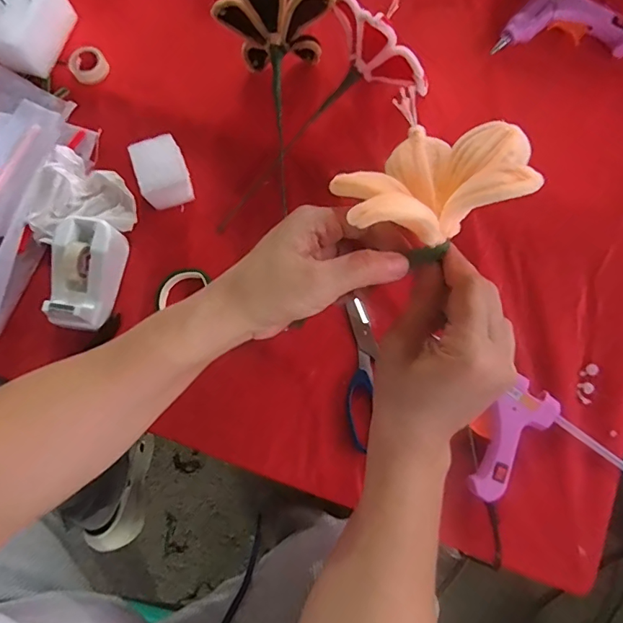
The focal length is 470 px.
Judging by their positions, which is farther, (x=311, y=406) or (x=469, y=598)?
(x=469, y=598)

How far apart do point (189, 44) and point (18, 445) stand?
17.13 inches

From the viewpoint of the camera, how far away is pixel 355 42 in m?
0.44

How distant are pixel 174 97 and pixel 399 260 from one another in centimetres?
34.2

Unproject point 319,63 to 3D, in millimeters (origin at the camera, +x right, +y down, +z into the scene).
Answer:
(8, -262, 494)

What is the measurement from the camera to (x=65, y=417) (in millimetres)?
292

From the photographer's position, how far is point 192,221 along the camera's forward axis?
0.49m

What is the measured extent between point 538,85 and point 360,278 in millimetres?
366

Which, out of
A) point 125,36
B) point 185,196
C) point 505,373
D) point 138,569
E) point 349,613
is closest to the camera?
point 505,373

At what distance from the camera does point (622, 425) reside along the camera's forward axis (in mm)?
416

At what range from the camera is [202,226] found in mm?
491

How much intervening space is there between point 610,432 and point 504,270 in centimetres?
16.9

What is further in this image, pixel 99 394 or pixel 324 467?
pixel 324 467

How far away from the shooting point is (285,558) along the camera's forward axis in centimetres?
40.3

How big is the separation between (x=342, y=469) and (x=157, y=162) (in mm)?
328

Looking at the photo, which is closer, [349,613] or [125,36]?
[349,613]

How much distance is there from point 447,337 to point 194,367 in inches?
6.09

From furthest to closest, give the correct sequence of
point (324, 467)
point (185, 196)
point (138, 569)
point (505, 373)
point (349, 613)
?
point (138, 569)
point (185, 196)
point (324, 467)
point (349, 613)
point (505, 373)

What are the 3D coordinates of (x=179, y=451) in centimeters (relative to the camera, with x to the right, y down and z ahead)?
(-25.8, 27.2, 93.1)

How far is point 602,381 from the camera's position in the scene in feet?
1.39

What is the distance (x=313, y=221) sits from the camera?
28.6 cm

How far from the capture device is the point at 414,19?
49.6 centimetres

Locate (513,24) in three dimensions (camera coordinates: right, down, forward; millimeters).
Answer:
(210, -299, 484)
